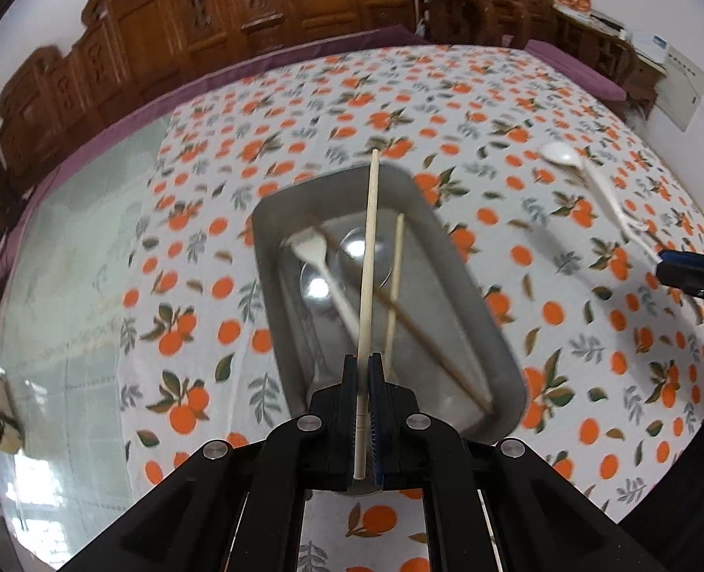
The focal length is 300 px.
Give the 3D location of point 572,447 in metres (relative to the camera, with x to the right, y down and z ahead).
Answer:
(0.159, 0.118, 0.153)

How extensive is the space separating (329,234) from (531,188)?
218mm

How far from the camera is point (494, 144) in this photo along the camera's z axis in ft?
1.001

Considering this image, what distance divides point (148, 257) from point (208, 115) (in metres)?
0.301

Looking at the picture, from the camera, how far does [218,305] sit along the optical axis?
0.239 meters

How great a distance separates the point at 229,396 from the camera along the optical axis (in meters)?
0.201

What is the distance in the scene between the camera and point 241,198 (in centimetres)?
29.7

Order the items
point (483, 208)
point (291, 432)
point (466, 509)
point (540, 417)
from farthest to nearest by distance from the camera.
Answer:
point (483, 208) → point (540, 417) → point (291, 432) → point (466, 509)

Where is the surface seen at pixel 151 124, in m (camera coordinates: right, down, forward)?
(-0.421, -0.335, 0.459)

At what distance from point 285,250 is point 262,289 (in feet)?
0.265

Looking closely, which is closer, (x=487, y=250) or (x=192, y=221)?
(x=487, y=250)

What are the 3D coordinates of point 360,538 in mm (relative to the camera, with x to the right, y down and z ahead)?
(4, 164, 146)

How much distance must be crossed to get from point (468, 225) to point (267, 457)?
24.4cm

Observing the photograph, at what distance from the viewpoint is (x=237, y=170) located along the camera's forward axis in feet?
1.060

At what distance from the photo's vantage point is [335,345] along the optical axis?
210 mm

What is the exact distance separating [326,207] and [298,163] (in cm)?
10.4

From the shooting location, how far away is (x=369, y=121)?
1.123 feet

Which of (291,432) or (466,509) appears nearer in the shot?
(466,509)

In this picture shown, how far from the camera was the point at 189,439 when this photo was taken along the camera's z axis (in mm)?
186

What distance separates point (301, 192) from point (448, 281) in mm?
130

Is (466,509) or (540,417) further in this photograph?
(540,417)

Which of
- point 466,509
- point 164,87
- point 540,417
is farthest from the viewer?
point 164,87

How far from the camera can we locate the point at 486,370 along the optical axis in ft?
0.602
